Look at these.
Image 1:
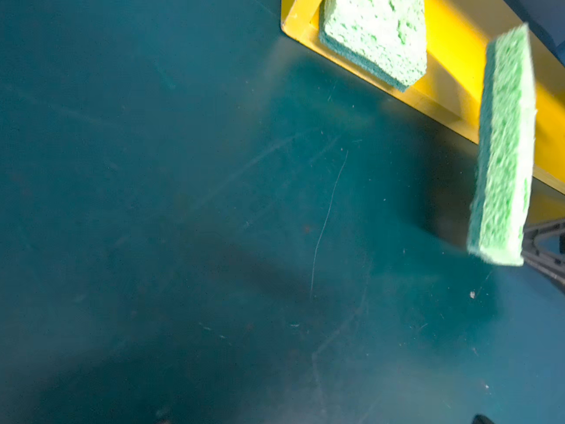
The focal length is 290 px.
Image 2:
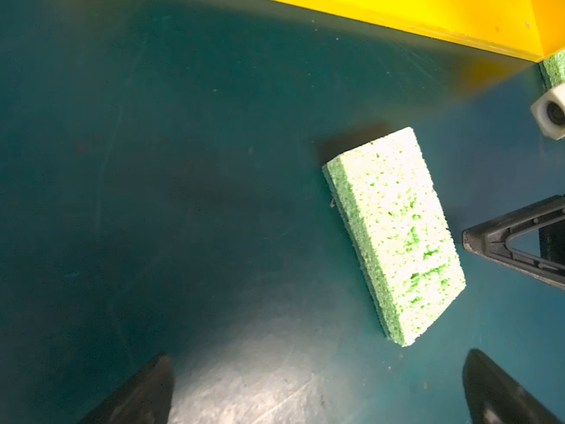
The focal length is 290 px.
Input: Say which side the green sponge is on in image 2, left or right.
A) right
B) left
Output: A
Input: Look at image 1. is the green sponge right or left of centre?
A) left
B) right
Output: B
